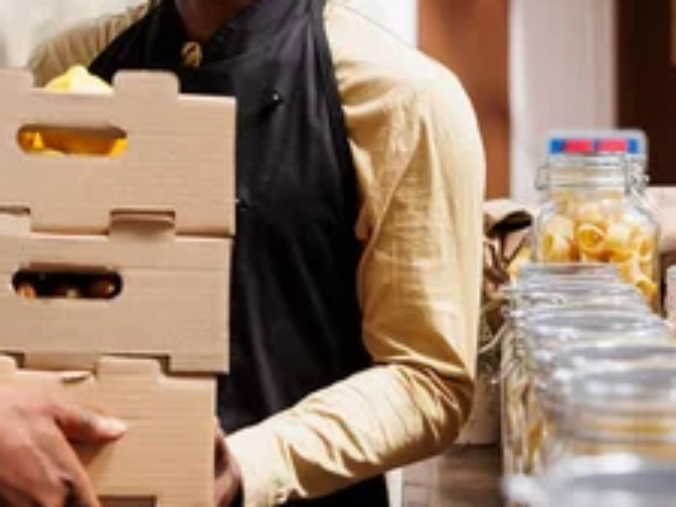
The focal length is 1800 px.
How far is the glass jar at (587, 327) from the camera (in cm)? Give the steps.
Endpoints: (504, 472), (662, 318)
Physical span: about 17.1 cm
Span in pixels = sqrt((662 - 504)^2 + (472 - 318)^2) = 221 px
Distance from the camera = focal length * physical span / span in pixels = 1800 * 17.1 / 221 = 139.3 cm
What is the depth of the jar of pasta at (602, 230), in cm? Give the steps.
Endpoints: (547, 158), (656, 308)
Physical span: about 20.6 cm
Span in pixels = sqrt((656 - 547)^2 + (308 - 158)^2) = 185 px
Distance from the camera = focal length * physical span / span in pixels = 1800 * 20.6 / 185 = 200.4 cm
